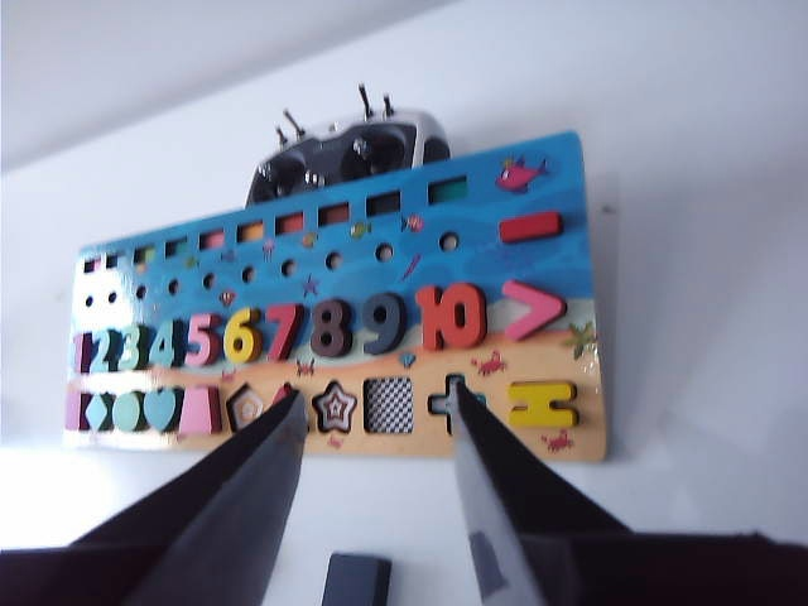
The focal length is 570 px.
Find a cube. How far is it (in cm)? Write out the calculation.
Position in the image: (354, 581)
Edges: (326, 579), (389, 579)
Size in the image = 389 - 326 = 63 px
Physical size ~ 3.4 cm
Depth = focal length * physical size / size in the image = 570 * 3.4 / 63 = 30.8 cm
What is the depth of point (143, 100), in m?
0.737
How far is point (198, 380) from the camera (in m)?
0.411
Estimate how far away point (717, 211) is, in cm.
32.3
